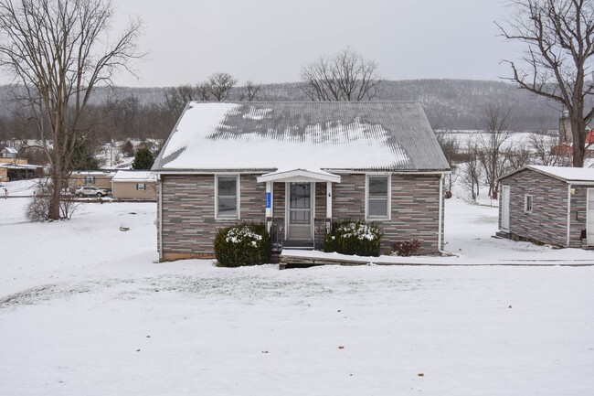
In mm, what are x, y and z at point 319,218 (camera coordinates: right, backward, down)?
(730, -15977, 655)

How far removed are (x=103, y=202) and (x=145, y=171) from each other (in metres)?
6.40

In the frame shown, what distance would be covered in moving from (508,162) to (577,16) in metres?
35.6

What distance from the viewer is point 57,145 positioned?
33250 mm

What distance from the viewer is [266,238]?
15156mm

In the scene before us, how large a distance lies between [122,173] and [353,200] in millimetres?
41117

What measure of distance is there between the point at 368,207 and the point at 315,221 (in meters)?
1.86

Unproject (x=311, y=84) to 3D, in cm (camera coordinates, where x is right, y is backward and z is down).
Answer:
(164, -5675, -1312)

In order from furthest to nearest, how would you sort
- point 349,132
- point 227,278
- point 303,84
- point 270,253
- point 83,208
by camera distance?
point 303,84 → point 83,208 → point 349,132 → point 270,253 → point 227,278

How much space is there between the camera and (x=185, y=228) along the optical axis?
16609mm

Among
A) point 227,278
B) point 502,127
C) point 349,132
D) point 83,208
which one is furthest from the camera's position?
point 502,127

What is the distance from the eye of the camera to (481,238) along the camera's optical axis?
2306cm

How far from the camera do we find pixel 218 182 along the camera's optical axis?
16.6 meters

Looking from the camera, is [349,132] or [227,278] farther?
[349,132]

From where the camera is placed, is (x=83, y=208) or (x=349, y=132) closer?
(x=349, y=132)

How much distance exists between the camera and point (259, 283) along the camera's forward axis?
1216 cm

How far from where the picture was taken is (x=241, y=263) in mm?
14891

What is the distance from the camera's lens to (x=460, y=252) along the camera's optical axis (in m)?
18.4

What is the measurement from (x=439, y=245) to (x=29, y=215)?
27.9 metres

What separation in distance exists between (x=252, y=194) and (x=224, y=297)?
6040 mm

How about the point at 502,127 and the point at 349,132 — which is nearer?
the point at 349,132

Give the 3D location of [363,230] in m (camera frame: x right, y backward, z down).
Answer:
(2.01, -14.91, 0.97)

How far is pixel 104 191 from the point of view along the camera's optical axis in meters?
54.6
